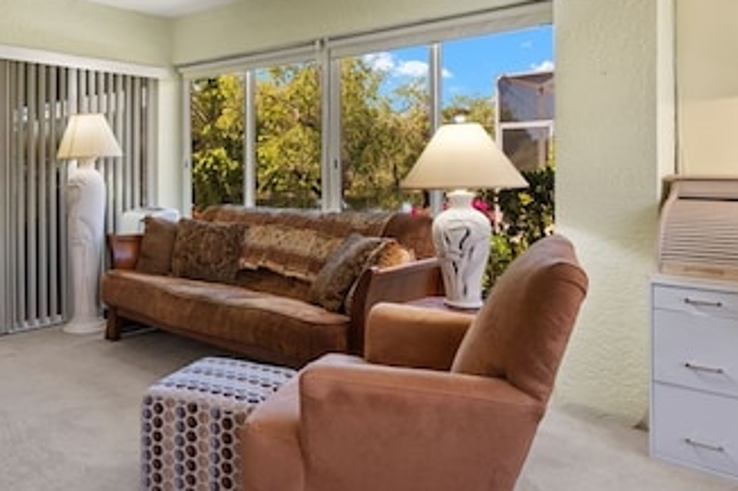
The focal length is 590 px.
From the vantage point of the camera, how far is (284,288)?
11.9 ft

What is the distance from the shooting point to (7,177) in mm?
3972

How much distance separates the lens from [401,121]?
156 inches

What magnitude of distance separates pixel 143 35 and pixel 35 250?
2027mm

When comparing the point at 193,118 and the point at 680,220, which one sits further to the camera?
the point at 193,118

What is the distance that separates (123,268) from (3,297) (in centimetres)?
94

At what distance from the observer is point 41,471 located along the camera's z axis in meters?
2.20

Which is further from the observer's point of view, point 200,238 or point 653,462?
point 200,238

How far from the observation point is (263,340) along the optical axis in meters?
3.03

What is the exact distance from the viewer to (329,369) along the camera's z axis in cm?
165

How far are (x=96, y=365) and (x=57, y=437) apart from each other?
101 cm

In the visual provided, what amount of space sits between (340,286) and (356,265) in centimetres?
13

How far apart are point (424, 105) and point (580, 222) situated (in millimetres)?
1304

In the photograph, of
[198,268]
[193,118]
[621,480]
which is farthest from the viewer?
[193,118]

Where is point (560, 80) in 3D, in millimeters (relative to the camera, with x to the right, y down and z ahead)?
(930, -848, 3068)

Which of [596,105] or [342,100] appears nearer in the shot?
[596,105]

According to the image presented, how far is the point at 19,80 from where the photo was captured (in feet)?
13.0

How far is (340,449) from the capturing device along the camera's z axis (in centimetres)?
166

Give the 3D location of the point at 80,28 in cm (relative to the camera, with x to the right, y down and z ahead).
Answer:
(-231, -173, 425)

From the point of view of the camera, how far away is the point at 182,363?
3568 mm

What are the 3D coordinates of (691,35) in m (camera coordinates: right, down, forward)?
(1.49, -1.02, 2.96)

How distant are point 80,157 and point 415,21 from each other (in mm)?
2483

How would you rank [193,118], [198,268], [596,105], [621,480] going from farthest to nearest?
[193,118]
[198,268]
[596,105]
[621,480]
